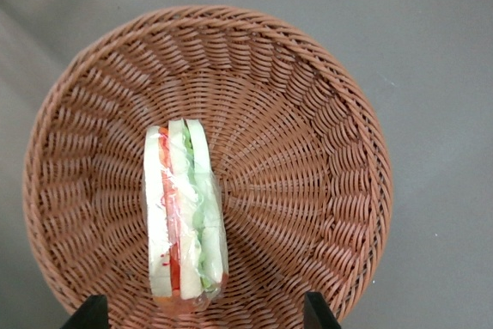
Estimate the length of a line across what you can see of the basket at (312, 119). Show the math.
Real span ~ 29.2 cm
Edge pixels: (23, 191), (392, 191)
Span in the image = 392 - 23 = 369 px
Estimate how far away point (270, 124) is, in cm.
29.7
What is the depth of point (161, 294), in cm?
19.9
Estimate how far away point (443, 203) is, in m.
0.307
